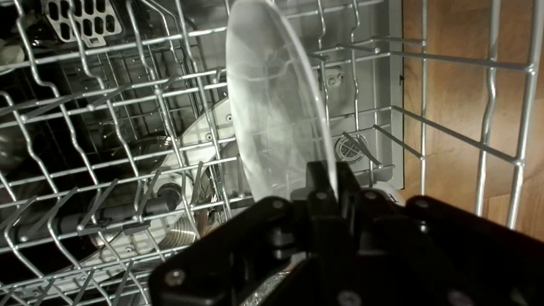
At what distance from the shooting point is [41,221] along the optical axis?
0.956ft

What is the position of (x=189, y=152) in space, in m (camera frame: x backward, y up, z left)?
(-0.345, 0.002, 0.093)

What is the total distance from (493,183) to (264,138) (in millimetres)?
1198

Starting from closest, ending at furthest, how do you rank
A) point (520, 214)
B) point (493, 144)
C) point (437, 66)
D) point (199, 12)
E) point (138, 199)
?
point (138, 199) → point (199, 12) → point (437, 66) → point (493, 144) → point (520, 214)

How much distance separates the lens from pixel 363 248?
0.13 metres

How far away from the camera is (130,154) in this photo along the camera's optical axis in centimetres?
31.7

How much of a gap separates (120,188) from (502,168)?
4.081ft

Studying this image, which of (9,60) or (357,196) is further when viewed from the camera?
(9,60)

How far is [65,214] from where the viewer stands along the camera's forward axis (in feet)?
1.05

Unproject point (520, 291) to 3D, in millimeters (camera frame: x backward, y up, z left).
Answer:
(-91, -40, -72)

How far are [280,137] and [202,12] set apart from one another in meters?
0.51

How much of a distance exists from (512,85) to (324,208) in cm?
115.9

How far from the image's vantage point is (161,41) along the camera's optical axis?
27.4 cm

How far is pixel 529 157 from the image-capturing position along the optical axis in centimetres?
109.9

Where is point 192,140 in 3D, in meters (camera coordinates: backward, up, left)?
(-0.344, 0.015, 0.090)

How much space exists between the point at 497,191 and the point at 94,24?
133.0 cm

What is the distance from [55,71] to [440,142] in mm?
1081

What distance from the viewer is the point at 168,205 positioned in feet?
1.08

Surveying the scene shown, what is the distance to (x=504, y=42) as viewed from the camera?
0.93 meters

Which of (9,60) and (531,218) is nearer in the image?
(9,60)

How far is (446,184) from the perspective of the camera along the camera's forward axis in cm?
111.4

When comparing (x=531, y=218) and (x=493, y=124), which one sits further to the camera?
(x=531, y=218)

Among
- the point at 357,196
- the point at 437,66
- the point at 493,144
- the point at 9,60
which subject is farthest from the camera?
the point at 493,144
